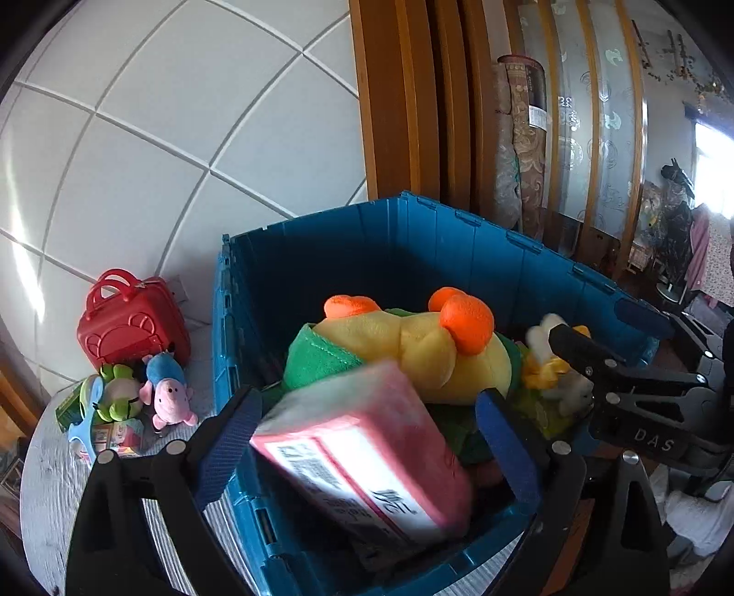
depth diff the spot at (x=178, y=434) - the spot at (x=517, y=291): 74 mm.
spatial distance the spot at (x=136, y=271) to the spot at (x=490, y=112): 1125 mm.
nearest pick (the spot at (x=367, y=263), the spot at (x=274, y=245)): The spot at (x=274, y=245).
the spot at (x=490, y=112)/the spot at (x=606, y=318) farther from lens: The spot at (x=490, y=112).
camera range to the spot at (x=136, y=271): 601 mm.
